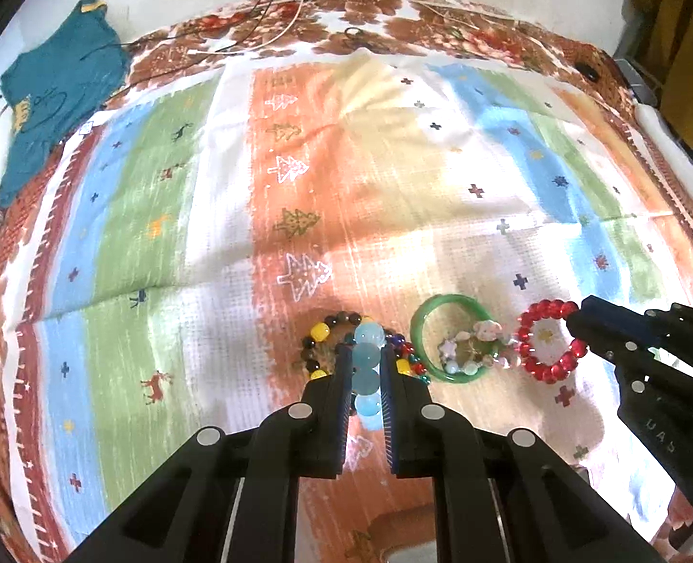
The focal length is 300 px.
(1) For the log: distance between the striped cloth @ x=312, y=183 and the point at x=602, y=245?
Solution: approx 355 mm
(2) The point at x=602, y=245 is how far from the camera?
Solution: 263 mm or so.
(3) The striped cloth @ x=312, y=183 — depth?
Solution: The camera is 282 mm from the striped cloth @ x=312, y=183.
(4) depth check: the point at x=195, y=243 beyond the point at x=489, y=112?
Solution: No
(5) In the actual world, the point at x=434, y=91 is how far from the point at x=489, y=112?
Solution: About 91 mm, straight-line.
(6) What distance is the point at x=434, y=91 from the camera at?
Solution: Around 373 mm.
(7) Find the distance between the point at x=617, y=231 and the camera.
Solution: It's 282 mm away.
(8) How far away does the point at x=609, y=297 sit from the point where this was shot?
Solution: 237 mm from the camera.
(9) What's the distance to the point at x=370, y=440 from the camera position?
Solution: 189 mm.
